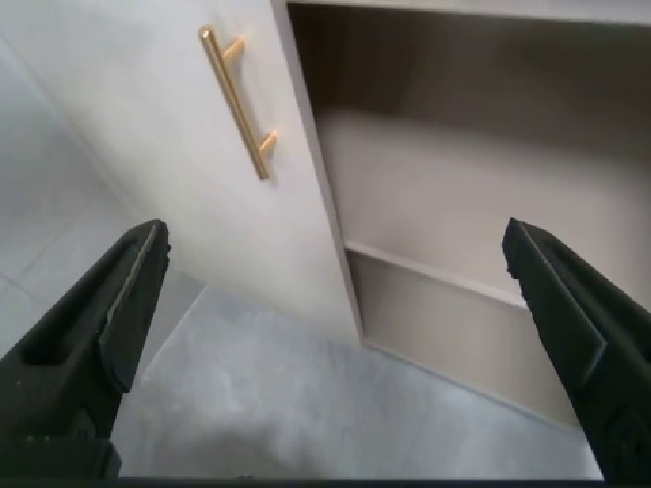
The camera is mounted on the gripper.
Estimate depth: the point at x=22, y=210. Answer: 63.6 centimeters
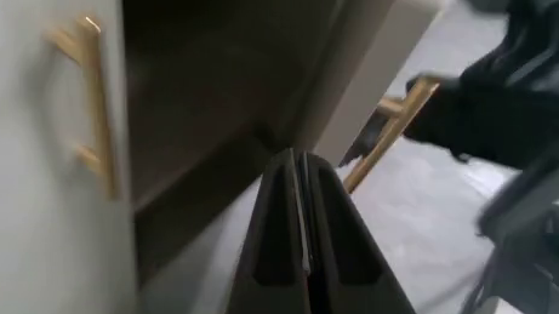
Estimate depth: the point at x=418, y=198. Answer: 104.0 centimeters
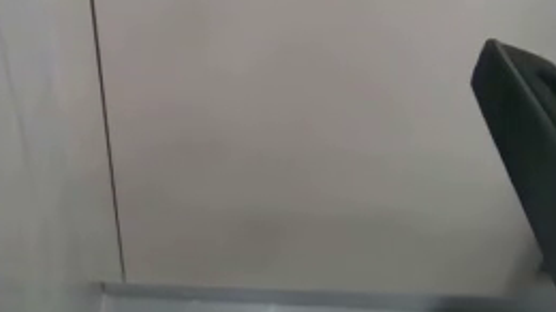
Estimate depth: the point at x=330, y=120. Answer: 57.5 centimeters
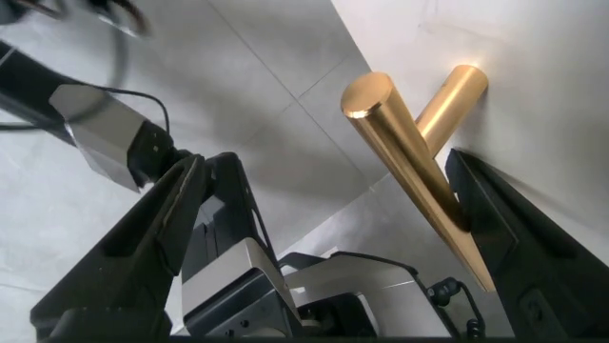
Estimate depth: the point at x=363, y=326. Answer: 55.2 centimeters
